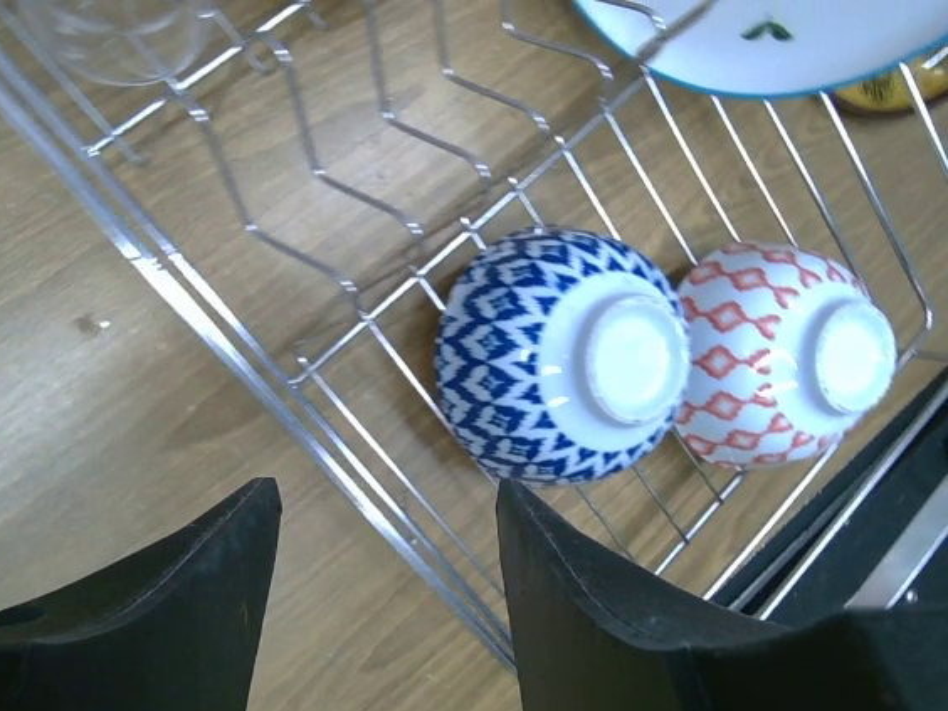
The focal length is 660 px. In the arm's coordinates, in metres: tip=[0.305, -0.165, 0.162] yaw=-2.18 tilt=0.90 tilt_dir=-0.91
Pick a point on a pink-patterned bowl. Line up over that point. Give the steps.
Pink-patterned bowl: at (792, 348)
Spot straight below the gripper: (283, 445)
Gap right in the picture ≈ 0.205 m
Gap up in the picture ≈ 0.042 m
Picture right, in the arm's axes = (cos(yaw), sin(yaw)) = (cos(-2.18), sin(-2.18)) = (-0.572, -0.820)
Picture up, in the arm's axes = (-sin(yaw), cos(yaw)) = (0.820, -0.572)
Move = gap right · picture right + gap up · picture up = 0.205 · (-0.572, -0.820) + 0.042 · (0.820, -0.572) = (-0.083, -0.192) m
New position = tip + move = (0.305, -0.165) + (-0.083, -0.192) = (0.222, -0.357) m
Length of the move = √((-0.083)² + (-0.192)²) = 0.209 m
Lined up before moving (within 0.02 m)? 0.209 ≥ 0.02, so no
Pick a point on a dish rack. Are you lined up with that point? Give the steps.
Dish rack: at (605, 150)
Spot straight below the gripper: (283, 445)
Gap right in the picture ≈ 0.162 m
Gap up in the picture ≈ 0.146 m
Picture right, in the arm's axes = (cos(yaw), sin(yaw)) = (cos(-2.18), sin(-2.18)) = (-0.572, -0.820)
Picture up, in the arm's axes = (-sin(yaw), cos(yaw)) = (0.820, -0.572)
Move = gap right · picture right + gap up · picture up = 0.162 · (-0.572, -0.820) + 0.146 · (0.820, -0.572) = (0.027, -0.216) m
New position = tip + move = (0.305, -0.165) + (0.027, -0.216) = (0.332, -0.381) m
Length of the move = √(0.027² + (-0.216)²) = 0.218 m
Lined up (within 0.02 m)? 0.218 ≥ 0.02, so no
